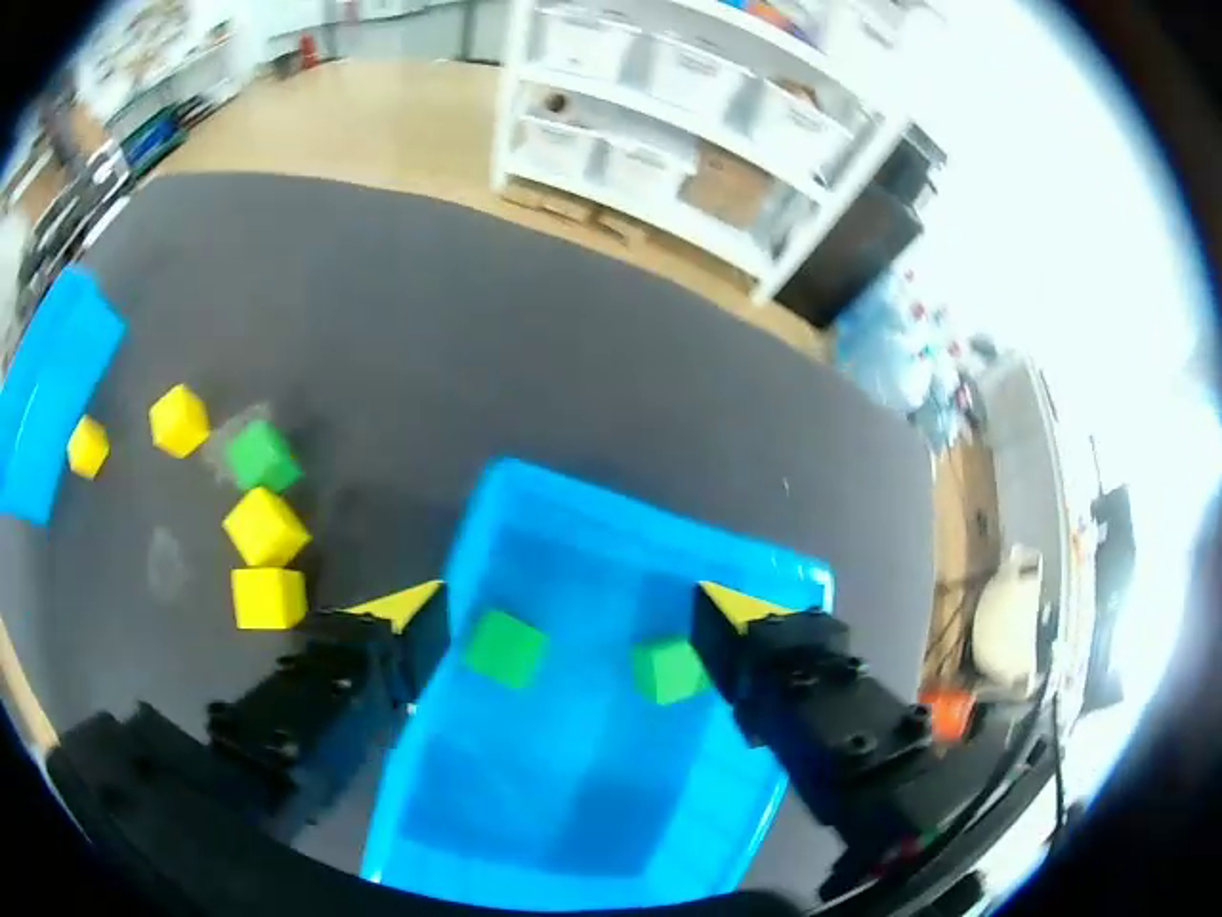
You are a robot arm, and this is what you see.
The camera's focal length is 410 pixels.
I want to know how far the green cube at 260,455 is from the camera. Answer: 16.1 cm
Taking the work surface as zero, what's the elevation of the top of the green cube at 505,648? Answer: 3.0 cm
